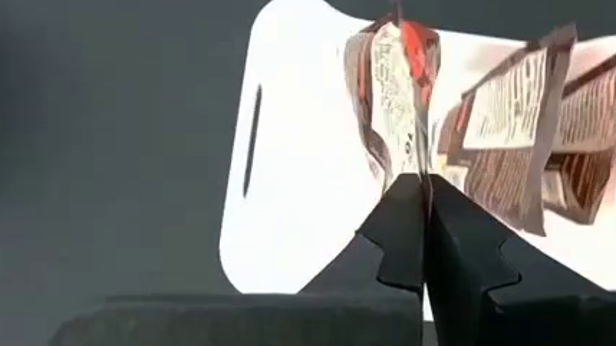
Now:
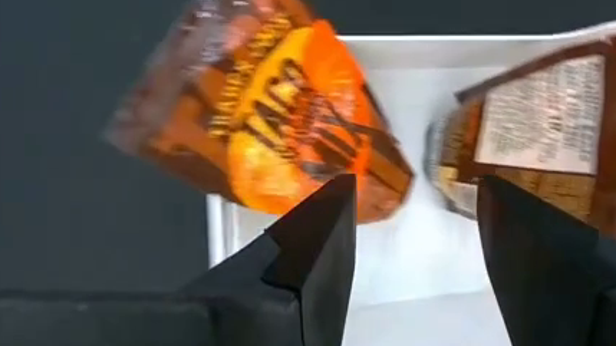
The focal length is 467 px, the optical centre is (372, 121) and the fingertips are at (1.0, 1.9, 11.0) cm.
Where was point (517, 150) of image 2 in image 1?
[490, 134]
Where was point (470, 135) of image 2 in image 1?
[460, 126]
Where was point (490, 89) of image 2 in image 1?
[479, 86]
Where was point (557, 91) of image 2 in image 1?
[519, 81]
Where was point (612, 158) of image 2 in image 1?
[545, 133]
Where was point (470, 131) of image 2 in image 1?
[461, 122]
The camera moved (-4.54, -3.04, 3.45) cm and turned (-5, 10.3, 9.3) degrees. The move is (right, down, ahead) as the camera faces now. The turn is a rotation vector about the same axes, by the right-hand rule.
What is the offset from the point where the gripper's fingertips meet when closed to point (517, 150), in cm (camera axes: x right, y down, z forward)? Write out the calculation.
In image 1: (490, 134)
Lens distortion: small
Corrected for the turn = (490, 134) rotated by (5, -10.3, -9.3) degrees = (401, 81)
Parallax in x = 401 - 517 = -116 px
Pixels from centre = 401 - 372 = 29 px
Depth = (focal length × move right - pixels from centre × move ahead) / parallax = (467 × (-4.54) - 29 × 3.45) / (-116) = (-2120.18 - 100.05) / (-116) = -2220.23 / (-116) = 19.1 cm
Right of the camera = (x - centre x) × depth / focal length = (517 - 372) × 19.1 / 467 = 5.9 cm
Down from the camera = (y - centre y) × depth / focal length = (150 - 121) × 19.1 / 467 = 1.2 cm
Offset = (right, down, depth) - fingertips = (5.9, 1.2, 19.1) - (1.0, 1.9, 11.0) = (4.9, -0.7, 8.1) cm
Between the fingers? no
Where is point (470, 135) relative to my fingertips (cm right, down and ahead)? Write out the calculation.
In image 1: (460, 126)
Lens distortion: small
Corrected for the turn = (460, 126) rotated by (5, -10.3, -9.3) degrees = (372, 78)
Parallax in x = 372 - 470 = -98 px
Pixels from centre = 372 - 372 = 0 px
Depth = (focal length × move right - pixels from centre × move ahead) / parallax = (467 × (-4.54) - 0 × 3.45) / (-98) = (-2120.18 - 0) / (-98) = -2120.18 / (-98) = 21.6 cm
Right of the camera = (x - centre x) × depth / focal length = (470 - 372) × 21.6 / 467 = 4.5 cm
Down from the camera = (y - centre y) × depth / focal length = (135 - 121) × 21.6 / 467 = 0.6 cm
Offset = (right, down, depth) - fingertips = (4.5, 0.6, 21.6) - (1.0, 1.9, 11.0) = (3.5, -1.3, 10.6) cm
Between the fingers? no
